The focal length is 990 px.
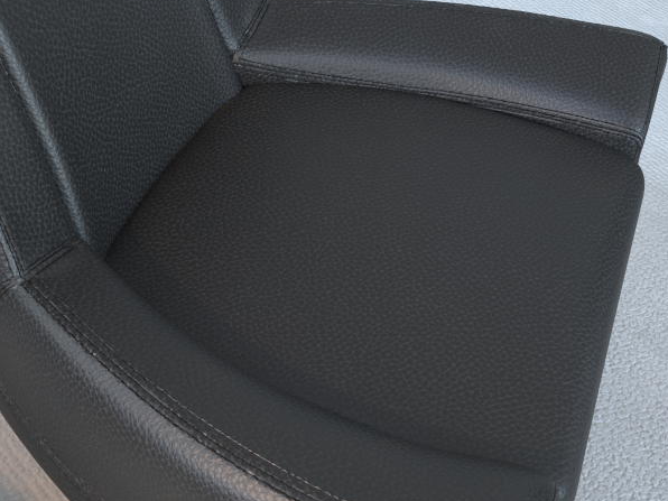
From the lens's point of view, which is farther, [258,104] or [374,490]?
[258,104]

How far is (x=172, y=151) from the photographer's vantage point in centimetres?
118

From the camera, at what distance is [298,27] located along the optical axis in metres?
1.26

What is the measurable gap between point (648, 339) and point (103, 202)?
2.72ft

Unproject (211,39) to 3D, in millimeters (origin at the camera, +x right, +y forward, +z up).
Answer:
(-148, 1194, 254)

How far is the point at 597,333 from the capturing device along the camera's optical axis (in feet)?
3.33

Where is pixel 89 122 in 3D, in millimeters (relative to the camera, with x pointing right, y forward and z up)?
(-248, 1023, 130)

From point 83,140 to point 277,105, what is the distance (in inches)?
11.7

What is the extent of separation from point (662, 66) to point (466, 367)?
52 cm

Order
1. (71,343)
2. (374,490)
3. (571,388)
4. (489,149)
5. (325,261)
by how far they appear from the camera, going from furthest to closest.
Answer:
(489,149) → (325,261) → (571,388) → (71,343) → (374,490)

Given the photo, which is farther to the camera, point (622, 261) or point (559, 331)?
point (622, 261)

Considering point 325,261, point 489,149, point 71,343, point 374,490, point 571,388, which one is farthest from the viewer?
point 489,149

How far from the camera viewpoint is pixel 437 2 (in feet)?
4.21

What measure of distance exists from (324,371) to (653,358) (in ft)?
2.21

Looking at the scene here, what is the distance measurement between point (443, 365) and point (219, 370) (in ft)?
0.71

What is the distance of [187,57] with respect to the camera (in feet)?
3.84

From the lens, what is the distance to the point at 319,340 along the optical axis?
0.98 m

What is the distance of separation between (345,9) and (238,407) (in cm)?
62

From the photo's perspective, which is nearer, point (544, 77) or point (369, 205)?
point (369, 205)

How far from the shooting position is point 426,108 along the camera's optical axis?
1.24 meters

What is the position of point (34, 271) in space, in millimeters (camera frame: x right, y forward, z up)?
(-272, 935, -18)

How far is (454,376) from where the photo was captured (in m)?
0.96

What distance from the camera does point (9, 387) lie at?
0.99 metres
